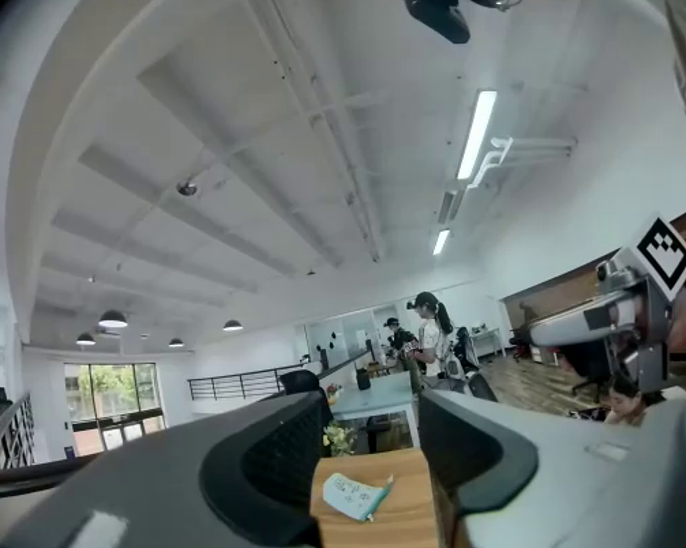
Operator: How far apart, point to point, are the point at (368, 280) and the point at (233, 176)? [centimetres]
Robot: My estimate is 416.1 cm.
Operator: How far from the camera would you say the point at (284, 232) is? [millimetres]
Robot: Approximately 4448 mm.
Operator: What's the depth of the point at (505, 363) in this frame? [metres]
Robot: Close to 3.458 m.
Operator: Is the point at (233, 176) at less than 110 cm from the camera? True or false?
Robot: false
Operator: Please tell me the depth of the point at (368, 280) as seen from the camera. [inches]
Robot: 229.2 in.
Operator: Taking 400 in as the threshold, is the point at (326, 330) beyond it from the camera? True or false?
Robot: false
